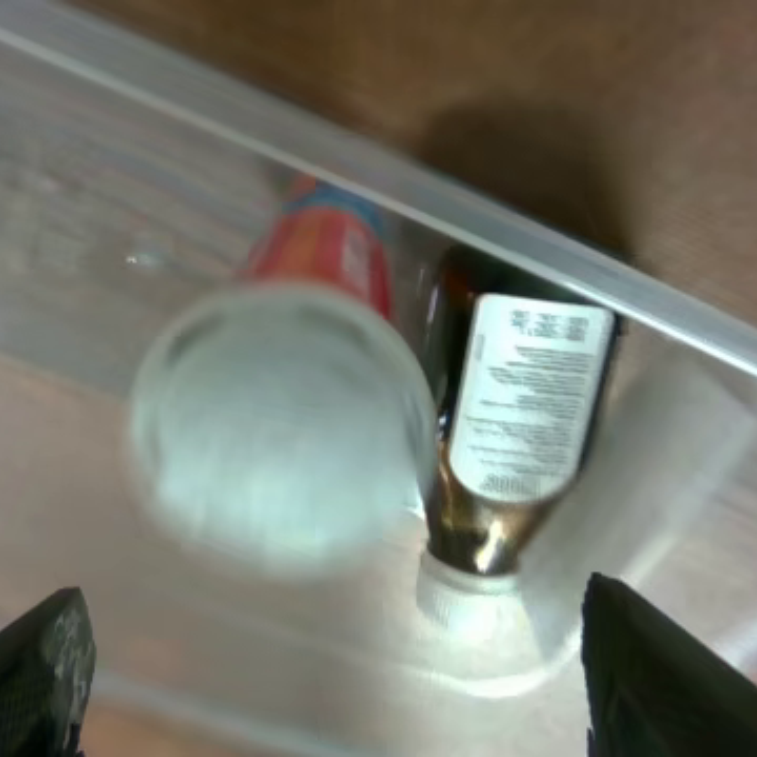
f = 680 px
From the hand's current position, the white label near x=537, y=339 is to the right.
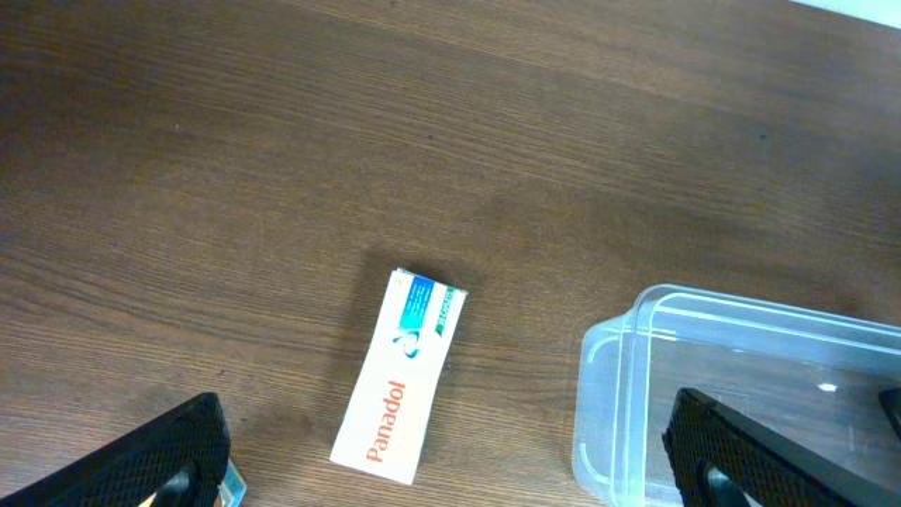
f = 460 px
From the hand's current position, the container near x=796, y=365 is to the right.
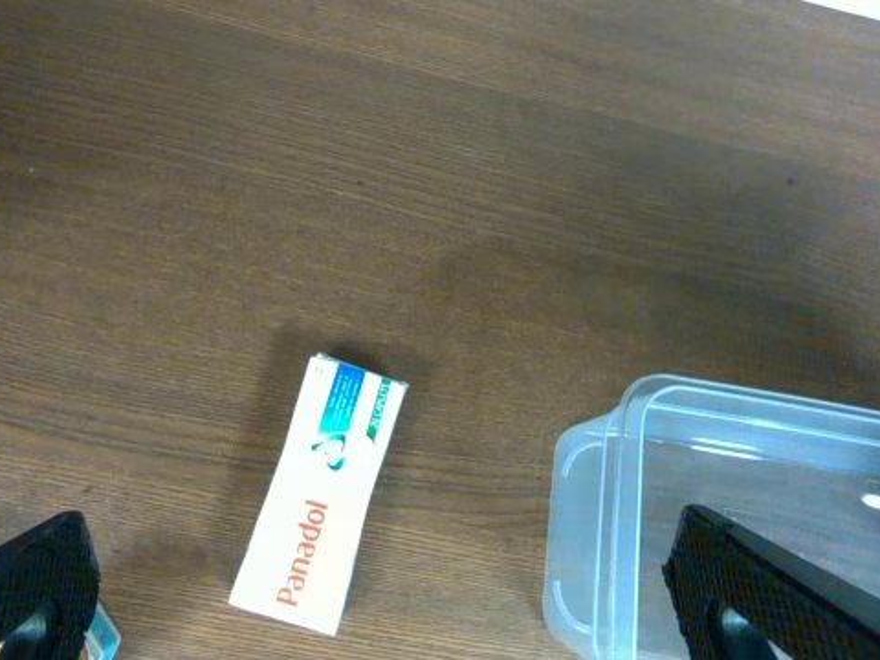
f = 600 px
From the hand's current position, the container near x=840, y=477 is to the right.
